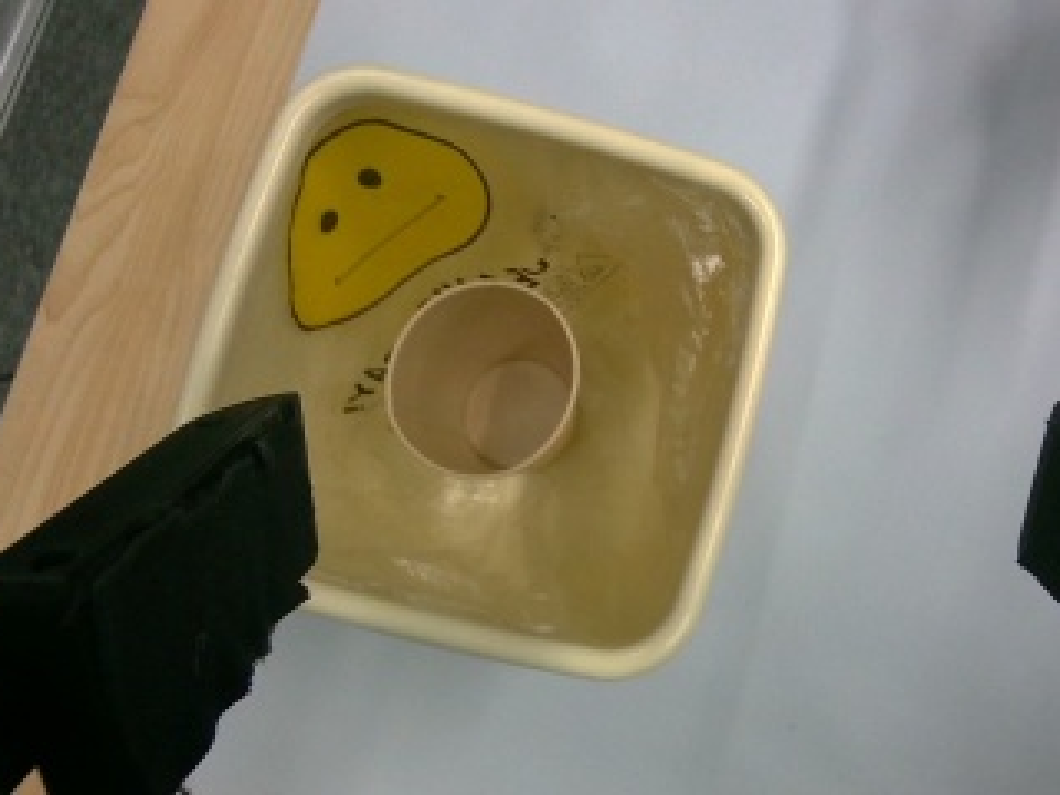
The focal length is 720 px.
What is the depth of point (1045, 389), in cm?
36.7
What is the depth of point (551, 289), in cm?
30.3
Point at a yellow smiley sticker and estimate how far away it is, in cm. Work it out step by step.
Location: (392, 193)
Endpoints: (290, 259), (461, 151)
Size in pixels = sqrt((461 - 290)^2 + (259 - 151)^2) = 202 px
Real size: about 6.6 cm
Depth = focal length * real size / size in pixels = 720 * 6.6 / 202 = 23.5 cm
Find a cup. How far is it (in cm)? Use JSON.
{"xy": [485, 359], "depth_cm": 33.0}
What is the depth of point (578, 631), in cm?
21.7
